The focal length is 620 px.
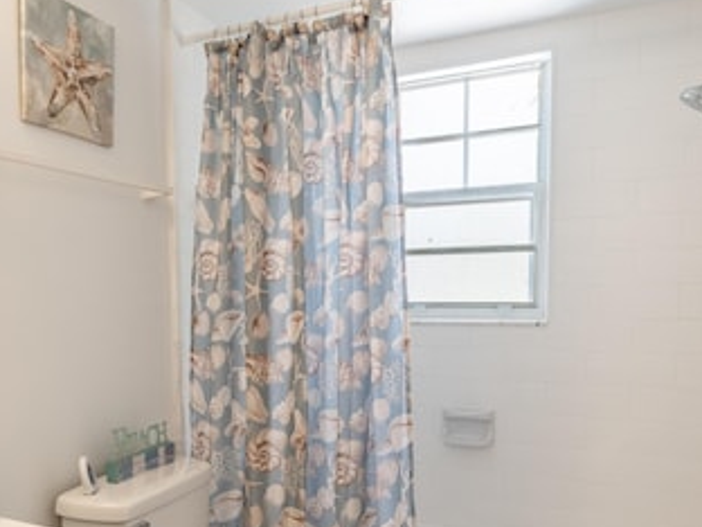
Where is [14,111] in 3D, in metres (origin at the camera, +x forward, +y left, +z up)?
(1.41, 0.80, 0.36)

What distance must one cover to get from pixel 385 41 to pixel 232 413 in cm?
116

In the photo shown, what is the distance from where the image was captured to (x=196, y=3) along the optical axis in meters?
2.14

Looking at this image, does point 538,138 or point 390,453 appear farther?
point 538,138

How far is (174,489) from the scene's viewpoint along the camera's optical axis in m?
1.52

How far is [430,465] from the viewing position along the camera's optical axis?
2.59 m

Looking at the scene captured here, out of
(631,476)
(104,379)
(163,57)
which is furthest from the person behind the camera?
(631,476)

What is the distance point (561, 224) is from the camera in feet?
8.26

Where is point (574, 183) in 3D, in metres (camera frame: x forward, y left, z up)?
(2.51, -0.79, 0.27)

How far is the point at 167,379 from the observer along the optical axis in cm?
193

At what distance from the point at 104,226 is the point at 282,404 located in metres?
0.73

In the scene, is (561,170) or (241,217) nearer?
(241,217)

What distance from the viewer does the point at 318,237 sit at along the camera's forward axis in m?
1.85

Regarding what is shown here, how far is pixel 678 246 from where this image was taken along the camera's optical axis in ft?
7.83

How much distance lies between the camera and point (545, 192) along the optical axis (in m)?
2.56

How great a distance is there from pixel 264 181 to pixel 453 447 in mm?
1369

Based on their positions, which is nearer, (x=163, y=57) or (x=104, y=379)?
(x=104, y=379)

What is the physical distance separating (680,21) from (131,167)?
1.89m

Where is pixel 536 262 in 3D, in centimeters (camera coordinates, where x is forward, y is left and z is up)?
(257, -69, -1)

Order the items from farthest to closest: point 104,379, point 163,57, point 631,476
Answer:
point 631,476
point 163,57
point 104,379

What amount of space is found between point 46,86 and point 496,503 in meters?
2.17

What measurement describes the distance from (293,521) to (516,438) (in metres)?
1.06

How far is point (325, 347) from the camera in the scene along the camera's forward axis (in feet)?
5.95
